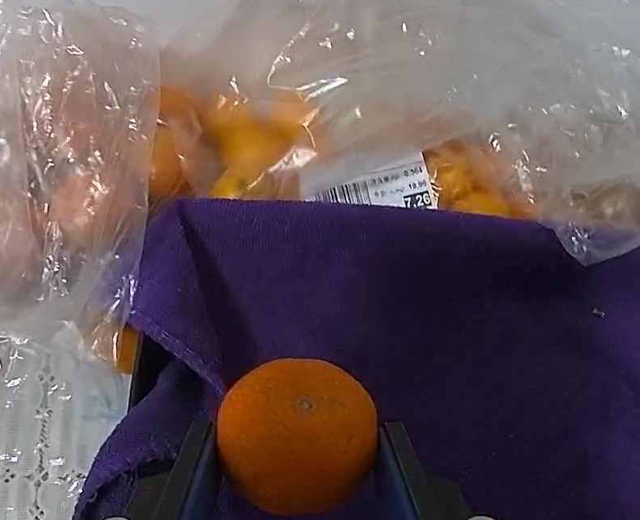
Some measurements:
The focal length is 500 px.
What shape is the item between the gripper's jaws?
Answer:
Round, slightly flattened
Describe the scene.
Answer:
A gripper holds a round orange citrus fruit above a purple cloth. Behind the cloth are clear plastic bags with orange and yellow items inside, one with a white barcode label. A pale patterned surface shows at the lower left.
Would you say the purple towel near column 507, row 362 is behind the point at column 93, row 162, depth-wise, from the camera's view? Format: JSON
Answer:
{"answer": true}
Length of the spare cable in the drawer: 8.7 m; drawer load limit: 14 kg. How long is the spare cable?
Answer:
The spare cable is 8.7 m long.
